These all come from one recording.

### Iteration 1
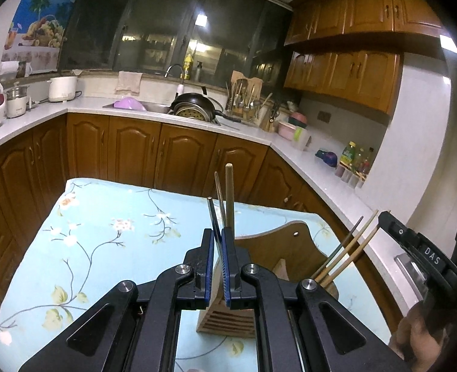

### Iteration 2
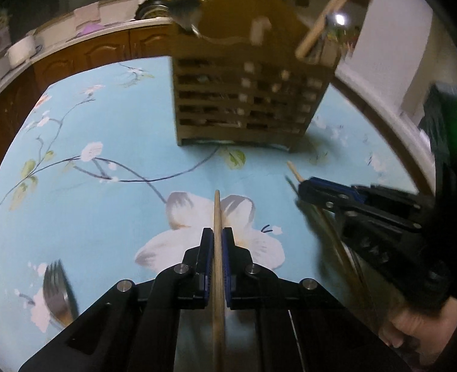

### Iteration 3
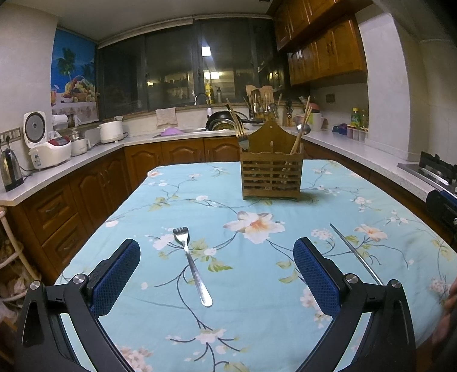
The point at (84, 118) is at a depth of 60.2 inches.
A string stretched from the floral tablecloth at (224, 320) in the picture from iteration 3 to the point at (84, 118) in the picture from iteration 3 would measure 90.4 inches.
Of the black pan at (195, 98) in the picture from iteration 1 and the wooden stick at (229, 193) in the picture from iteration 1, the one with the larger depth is the black pan.
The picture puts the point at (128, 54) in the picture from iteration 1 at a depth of 48.5 inches.
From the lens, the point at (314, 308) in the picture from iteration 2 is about 2.1 inches away.
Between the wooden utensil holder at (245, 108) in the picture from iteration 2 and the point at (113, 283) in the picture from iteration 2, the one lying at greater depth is the wooden utensil holder at (245, 108) in the picture from iteration 2.
